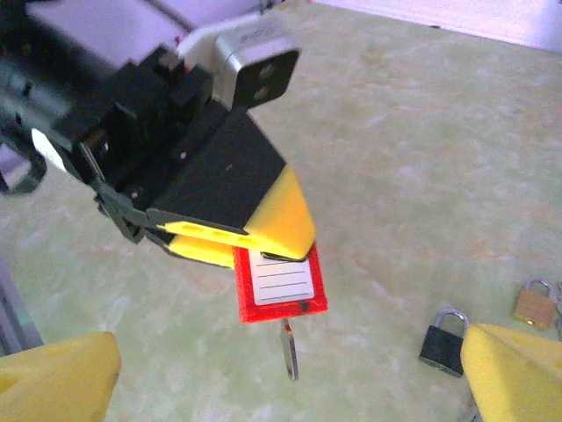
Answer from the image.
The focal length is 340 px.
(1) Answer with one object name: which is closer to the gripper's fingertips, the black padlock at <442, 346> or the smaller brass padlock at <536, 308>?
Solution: black padlock
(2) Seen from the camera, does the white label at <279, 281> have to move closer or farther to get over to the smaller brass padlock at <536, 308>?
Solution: farther
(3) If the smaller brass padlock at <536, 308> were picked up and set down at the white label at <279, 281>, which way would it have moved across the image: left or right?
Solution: left
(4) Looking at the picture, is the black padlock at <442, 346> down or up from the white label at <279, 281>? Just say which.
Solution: down
